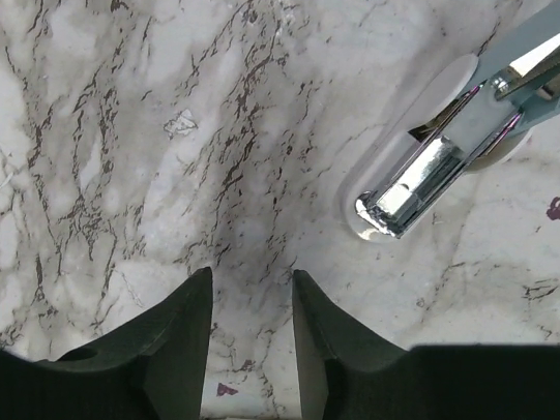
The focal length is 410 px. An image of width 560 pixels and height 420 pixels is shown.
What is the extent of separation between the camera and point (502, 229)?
0.506ft

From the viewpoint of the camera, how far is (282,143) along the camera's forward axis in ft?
0.48

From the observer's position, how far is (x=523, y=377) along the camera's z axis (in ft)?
0.11

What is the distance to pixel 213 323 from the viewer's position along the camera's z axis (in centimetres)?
16.7

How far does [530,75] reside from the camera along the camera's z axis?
0.11m

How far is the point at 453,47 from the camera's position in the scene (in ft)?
0.45

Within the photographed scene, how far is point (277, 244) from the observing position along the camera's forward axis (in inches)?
6.17

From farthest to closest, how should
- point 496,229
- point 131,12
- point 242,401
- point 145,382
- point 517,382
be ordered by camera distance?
point 242,401 > point 496,229 > point 131,12 > point 145,382 > point 517,382

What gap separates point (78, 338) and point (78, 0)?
0.13 meters

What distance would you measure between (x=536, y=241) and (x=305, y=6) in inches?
4.76

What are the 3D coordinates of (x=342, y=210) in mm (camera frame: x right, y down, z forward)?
(23, 0, 153)

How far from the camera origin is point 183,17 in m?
0.13

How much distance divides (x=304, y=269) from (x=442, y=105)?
0.250 ft

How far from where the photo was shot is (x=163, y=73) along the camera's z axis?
5.48 inches

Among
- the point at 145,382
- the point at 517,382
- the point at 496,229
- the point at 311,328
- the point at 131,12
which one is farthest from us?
the point at 496,229

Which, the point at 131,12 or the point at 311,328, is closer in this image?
the point at 311,328

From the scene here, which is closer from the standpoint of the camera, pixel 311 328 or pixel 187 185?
pixel 311 328

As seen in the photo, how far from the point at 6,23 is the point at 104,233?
0.255ft

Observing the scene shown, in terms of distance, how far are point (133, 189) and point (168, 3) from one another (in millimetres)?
65

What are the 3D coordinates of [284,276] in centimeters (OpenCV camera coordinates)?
(0.2, 2.7, 16.0)

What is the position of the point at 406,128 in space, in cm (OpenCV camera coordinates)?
(4.3, -2.7, 13.9)

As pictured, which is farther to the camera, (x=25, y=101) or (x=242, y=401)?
(x=242, y=401)

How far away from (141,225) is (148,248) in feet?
0.03
